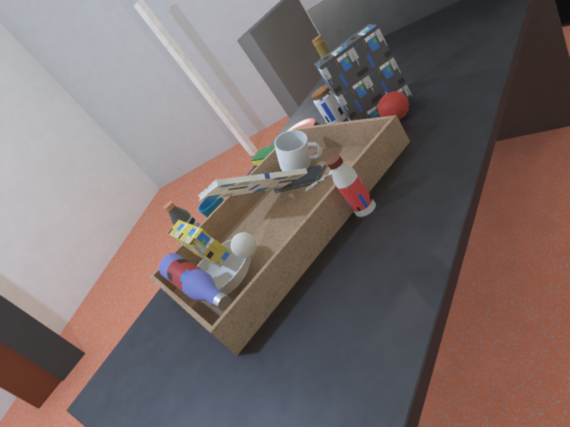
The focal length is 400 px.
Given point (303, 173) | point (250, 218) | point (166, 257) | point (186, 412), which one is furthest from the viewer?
point (250, 218)

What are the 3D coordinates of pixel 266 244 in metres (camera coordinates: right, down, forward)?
(-0.044, 0.073, 0.947)

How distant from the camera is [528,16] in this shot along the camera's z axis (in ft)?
3.521

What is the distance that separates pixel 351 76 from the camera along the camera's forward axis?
102.9cm

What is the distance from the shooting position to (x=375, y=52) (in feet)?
3.311

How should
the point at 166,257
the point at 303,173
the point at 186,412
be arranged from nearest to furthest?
the point at 186,412
the point at 166,257
the point at 303,173

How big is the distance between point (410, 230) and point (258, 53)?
6.148ft

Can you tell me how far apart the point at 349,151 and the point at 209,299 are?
1.765 ft

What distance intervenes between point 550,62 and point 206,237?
1.394m

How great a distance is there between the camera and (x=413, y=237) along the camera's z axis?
0.682 m

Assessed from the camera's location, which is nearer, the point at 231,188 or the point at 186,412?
the point at 186,412

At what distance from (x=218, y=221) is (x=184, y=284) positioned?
31.8cm

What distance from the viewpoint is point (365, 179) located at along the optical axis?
852 millimetres

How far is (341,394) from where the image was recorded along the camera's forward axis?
1.775ft

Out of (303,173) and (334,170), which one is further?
(303,173)

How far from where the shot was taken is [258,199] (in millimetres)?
1161

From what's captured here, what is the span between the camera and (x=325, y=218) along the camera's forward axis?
31.59 inches

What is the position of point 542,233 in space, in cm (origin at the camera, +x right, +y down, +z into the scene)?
(83.1, 6.5, 128.1)

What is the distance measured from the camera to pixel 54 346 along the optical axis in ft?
8.056

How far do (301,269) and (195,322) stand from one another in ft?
0.934

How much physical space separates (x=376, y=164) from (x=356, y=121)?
0.555 feet

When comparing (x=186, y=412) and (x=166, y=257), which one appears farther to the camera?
(x=166, y=257)

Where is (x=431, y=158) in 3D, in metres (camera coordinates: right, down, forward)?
(0.302, -0.113, 0.818)
